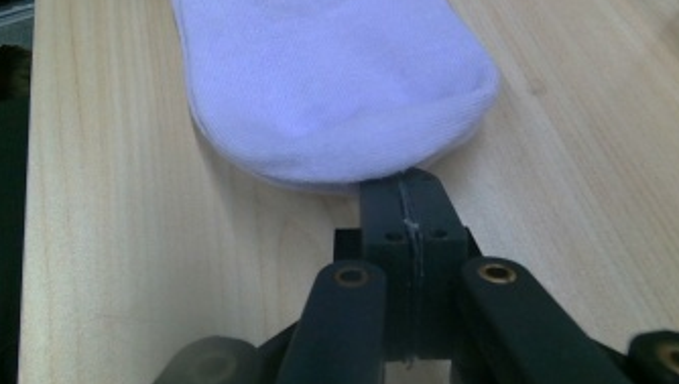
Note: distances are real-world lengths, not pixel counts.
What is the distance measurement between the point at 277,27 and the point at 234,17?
1.8 cm

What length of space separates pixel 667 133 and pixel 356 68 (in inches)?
3.47

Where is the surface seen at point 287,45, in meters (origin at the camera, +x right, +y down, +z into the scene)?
(-0.014, -0.041, 0.122)

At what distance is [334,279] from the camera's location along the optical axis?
0.066 metres

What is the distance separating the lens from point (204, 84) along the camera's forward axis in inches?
4.82

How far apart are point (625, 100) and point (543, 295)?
9.3 centimetres

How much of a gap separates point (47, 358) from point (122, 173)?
0.167 ft

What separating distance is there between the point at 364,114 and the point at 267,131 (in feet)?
0.076

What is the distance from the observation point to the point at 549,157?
119 mm

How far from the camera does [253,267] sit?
115 mm

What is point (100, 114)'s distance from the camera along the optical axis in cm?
14.1

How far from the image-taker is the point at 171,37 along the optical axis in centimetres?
15.3

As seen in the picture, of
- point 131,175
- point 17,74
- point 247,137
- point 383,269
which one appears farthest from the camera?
point 17,74

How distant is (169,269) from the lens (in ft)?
0.385

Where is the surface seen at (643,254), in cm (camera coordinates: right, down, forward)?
(7.5, 1.5, 10.5)

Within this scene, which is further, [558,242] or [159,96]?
[159,96]

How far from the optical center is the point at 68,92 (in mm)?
146

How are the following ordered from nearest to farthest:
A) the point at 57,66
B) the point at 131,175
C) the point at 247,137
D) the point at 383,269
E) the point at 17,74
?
the point at 383,269
the point at 247,137
the point at 131,175
the point at 57,66
the point at 17,74

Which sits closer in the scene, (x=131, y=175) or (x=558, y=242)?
(x=558, y=242)

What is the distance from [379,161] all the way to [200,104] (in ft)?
0.196

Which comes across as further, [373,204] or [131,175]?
[131,175]

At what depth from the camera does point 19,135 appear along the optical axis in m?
0.269

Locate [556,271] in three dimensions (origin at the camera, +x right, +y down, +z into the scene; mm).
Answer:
(53, 19, 106)
